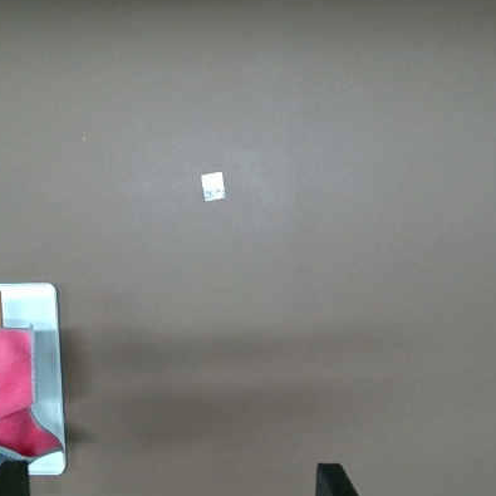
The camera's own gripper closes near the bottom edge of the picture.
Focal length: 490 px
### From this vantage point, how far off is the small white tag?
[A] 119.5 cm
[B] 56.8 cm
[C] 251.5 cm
[B] 56.8 cm

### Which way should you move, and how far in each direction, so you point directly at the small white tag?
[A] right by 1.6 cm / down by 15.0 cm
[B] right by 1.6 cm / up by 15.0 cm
[B] right by 1.6 cm / up by 15.0 cm

